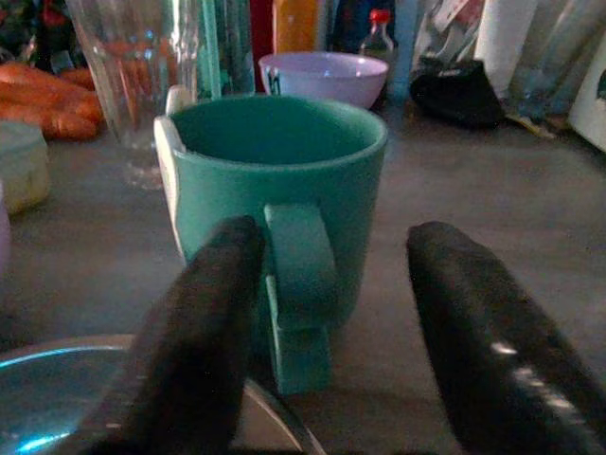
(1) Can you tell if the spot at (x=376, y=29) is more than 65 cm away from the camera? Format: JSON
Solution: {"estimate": false}
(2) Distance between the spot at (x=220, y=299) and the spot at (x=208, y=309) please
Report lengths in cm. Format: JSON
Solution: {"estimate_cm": 0.4}
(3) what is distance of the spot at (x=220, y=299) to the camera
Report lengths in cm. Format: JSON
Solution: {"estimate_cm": 6.7}
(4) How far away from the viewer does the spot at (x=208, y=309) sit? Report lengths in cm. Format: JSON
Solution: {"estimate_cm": 6.3}
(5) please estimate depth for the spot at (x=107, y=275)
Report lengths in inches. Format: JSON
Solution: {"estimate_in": 7.7}
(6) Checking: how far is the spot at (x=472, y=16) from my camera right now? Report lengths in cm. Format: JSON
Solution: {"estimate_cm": 43.7}
